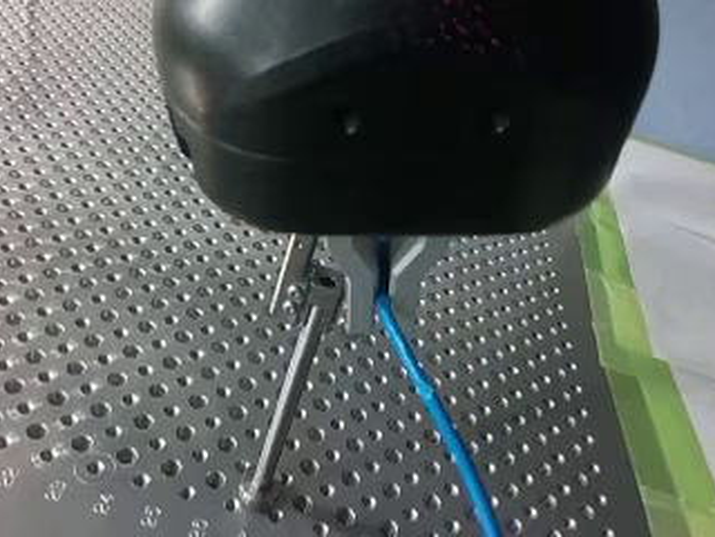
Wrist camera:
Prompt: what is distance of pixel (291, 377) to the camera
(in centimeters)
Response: About 25.0 cm

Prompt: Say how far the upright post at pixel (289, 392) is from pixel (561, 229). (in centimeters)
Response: About 38.8 cm

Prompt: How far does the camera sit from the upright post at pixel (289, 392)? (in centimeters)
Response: About 25.5 cm

